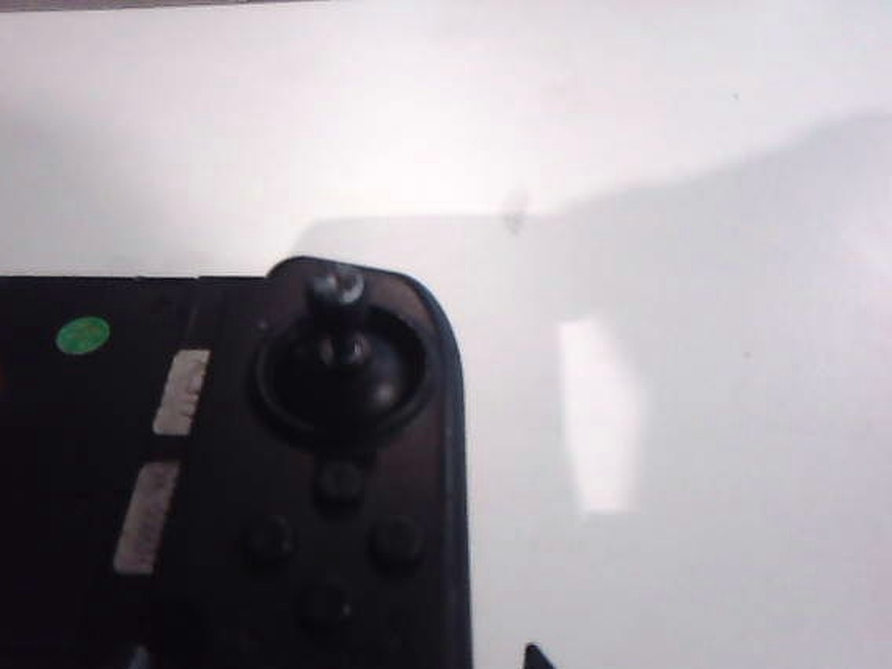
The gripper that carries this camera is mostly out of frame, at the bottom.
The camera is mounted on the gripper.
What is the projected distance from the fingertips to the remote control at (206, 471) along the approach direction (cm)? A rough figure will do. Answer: 2
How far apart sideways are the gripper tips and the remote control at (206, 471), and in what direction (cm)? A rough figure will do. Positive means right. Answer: -2
